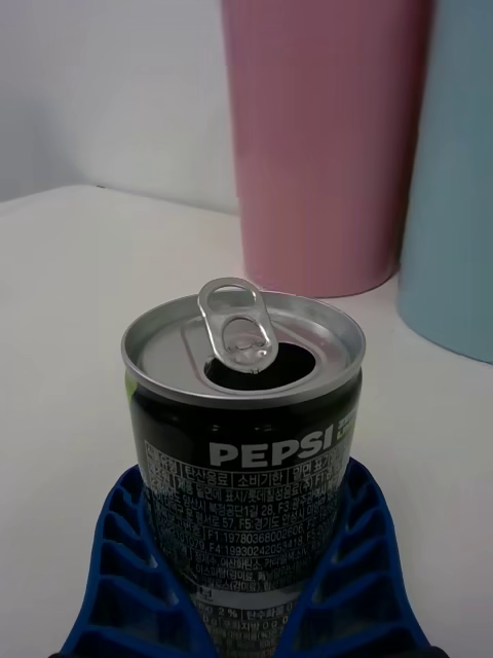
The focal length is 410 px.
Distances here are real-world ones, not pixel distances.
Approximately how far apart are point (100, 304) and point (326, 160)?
22.9 cm

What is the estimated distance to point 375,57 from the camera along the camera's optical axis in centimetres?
25.2

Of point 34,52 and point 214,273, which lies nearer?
point 214,273

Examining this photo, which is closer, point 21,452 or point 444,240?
point 21,452

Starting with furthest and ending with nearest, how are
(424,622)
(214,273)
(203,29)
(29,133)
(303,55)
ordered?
(29,133) → (203,29) → (214,273) → (303,55) → (424,622)

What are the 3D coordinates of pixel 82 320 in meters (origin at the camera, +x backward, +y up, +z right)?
(-0.349, 0.010, -0.138)

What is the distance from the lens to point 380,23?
24.2cm

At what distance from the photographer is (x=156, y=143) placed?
23.23 inches

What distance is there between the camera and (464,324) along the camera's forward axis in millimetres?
266

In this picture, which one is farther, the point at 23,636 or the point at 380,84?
the point at 380,84

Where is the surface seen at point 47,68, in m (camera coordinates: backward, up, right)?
(-0.668, 0.442, -0.326)

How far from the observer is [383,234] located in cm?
33.4

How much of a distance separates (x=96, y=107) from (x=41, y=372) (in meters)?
0.528

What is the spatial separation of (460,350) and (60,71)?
2.392 ft

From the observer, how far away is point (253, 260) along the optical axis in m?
0.374

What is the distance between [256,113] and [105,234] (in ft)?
1.004

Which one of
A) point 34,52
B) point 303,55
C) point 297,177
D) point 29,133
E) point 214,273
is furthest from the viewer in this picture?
point 29,133

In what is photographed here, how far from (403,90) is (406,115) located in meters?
0.018

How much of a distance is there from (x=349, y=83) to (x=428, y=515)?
0.844 feet

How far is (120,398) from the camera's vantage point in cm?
26.2

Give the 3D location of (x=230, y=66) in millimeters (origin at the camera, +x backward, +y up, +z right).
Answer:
(-296, 197, -9)

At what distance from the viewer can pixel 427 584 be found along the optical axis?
0.159 m

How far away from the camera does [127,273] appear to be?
423 mm
